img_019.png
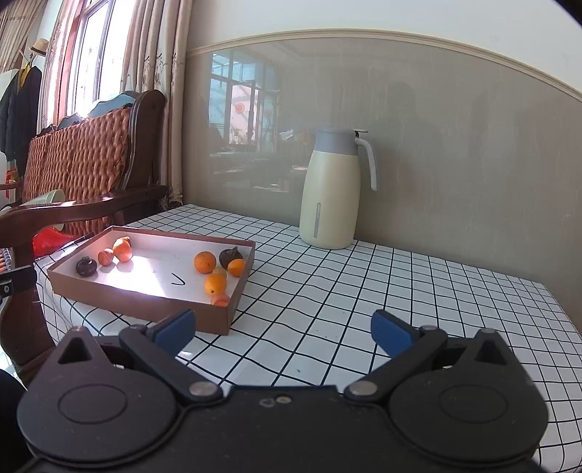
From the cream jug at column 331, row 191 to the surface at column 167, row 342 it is 20.1 inches.
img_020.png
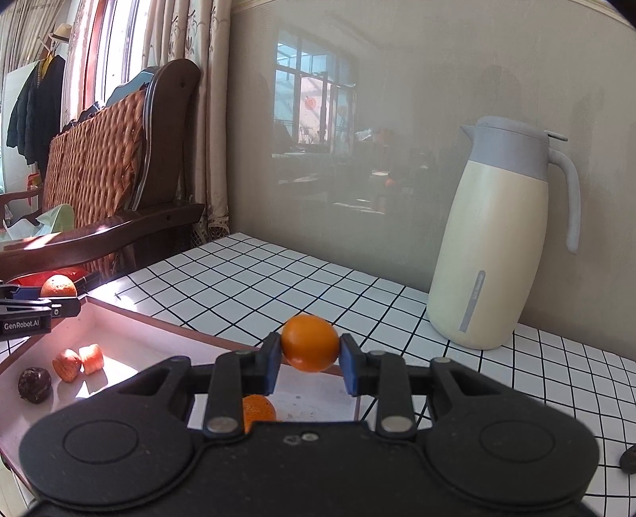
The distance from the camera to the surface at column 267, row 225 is 24.7 inches.
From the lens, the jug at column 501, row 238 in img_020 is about 10.3 inches away.
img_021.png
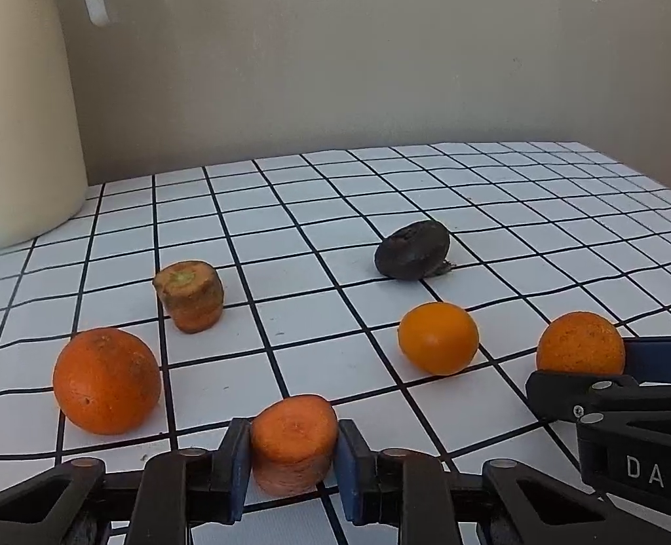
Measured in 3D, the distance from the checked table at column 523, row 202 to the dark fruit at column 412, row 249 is 6.8 inches.
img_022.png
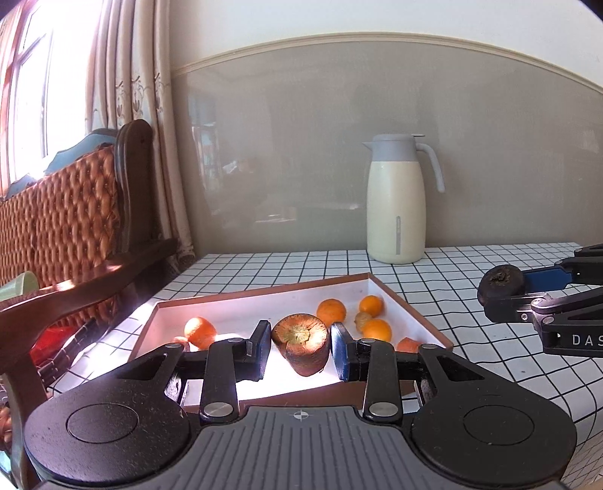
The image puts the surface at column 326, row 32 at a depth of 21.6 inches.
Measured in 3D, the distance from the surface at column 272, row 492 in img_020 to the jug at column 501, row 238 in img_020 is 12.2 inches.
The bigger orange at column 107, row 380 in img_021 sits 6.0 inches from the camera.
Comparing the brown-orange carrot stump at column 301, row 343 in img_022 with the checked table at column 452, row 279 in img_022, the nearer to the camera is the brown-orange carrot stump.
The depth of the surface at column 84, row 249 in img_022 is 22.6 inches.
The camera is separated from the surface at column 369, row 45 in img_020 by 15.0 inches.
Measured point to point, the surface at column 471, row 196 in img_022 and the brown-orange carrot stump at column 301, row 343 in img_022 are 26.8 inches apart.
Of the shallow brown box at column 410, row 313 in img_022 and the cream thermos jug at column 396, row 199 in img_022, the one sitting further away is the cream thermos jug.
